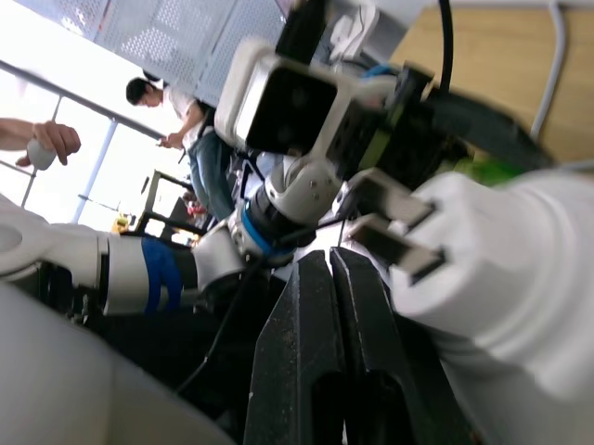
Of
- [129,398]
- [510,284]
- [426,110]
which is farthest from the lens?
[129,398]

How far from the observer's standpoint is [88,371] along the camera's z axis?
0.191m

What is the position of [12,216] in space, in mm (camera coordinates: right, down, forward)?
(-203, -6, 252)

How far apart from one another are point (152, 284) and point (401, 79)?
0.238m

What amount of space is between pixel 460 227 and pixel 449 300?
14mm

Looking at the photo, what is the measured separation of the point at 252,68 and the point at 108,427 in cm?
19.5

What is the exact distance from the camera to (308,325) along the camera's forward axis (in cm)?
6.3

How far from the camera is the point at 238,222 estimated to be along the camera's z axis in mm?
314

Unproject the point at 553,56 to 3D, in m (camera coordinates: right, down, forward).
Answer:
(0.252, -0.167, 0.354)

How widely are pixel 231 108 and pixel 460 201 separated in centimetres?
14.0

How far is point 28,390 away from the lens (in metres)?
0.162

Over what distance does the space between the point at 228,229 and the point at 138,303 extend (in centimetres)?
9.6

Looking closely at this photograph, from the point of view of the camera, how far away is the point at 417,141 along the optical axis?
7.05 inches

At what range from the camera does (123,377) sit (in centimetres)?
21.4

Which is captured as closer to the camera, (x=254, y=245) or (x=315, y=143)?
(x=315, y=143)

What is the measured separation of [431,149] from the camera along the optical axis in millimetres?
182

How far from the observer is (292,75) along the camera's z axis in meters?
0.164

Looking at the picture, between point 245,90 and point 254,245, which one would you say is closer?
point 245,90

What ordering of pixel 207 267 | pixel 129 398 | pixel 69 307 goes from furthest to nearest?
pixel 207 267 > pixel 69 307 > pixel 129 398

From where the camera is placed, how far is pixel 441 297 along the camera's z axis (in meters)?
0.063

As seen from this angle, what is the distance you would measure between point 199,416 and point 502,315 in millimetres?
260

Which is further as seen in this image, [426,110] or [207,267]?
[207,267]

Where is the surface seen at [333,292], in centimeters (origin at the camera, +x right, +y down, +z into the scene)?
(0.7, 1.3, 7.0)
